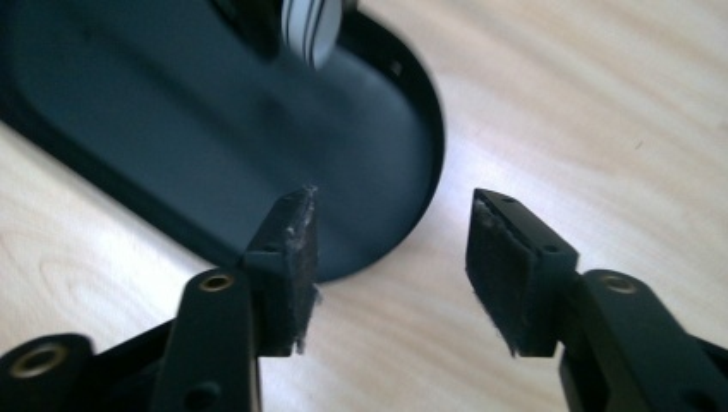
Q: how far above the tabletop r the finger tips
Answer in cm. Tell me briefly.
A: I'd estimate 9.6 centimetres.
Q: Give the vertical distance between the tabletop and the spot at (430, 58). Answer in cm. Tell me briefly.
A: It's 0.0 centimetres up.
